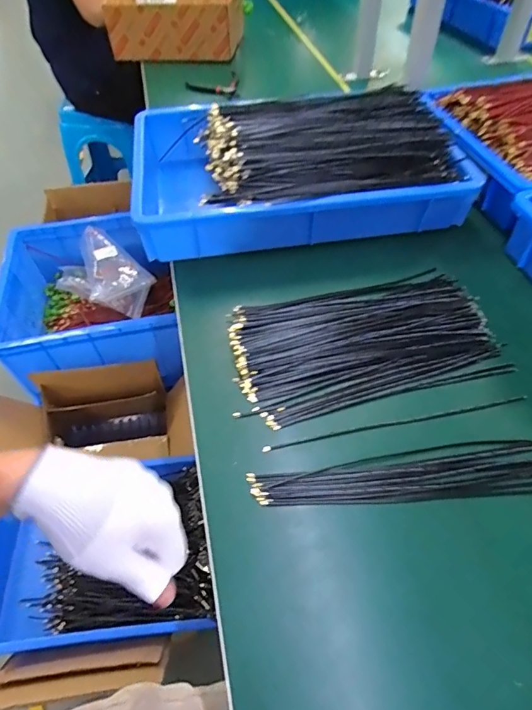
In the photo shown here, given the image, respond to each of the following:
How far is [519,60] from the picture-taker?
96.1cm

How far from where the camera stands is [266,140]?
57.1cm

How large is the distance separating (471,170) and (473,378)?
288 mm

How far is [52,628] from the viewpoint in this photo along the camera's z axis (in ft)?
2.404

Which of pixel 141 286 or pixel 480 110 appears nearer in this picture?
pixel 480 110

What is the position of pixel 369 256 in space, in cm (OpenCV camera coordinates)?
(13.9, -13.2, 59.7)

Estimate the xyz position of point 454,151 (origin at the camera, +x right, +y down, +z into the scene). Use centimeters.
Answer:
(24.3, -26.4, 57.3)

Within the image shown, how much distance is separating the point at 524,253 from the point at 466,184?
11.1 centimetres

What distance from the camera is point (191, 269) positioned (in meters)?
0.580

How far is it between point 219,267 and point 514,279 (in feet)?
1.224

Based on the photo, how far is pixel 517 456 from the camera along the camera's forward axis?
0.402m

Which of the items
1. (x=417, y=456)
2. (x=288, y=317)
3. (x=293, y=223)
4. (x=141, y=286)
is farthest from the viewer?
(x=141, y=286)

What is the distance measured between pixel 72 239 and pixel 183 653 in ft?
3.312

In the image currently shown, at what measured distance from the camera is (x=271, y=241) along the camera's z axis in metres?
0.582

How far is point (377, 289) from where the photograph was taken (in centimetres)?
54.9

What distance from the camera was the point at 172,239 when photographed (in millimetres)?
548

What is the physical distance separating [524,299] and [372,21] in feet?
2.227

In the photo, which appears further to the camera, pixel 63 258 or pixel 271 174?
pixel 63 258

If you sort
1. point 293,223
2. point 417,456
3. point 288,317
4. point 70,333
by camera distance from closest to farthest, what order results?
point 417,456 → point 288,317 → point 293,223 → point 70,333

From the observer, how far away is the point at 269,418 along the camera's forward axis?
1.432 feet

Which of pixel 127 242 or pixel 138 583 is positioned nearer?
pixel 138 583

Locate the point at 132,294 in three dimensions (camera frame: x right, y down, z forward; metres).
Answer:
(-0.342, -0.154, 1.131)

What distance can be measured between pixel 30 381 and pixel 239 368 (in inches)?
27.91
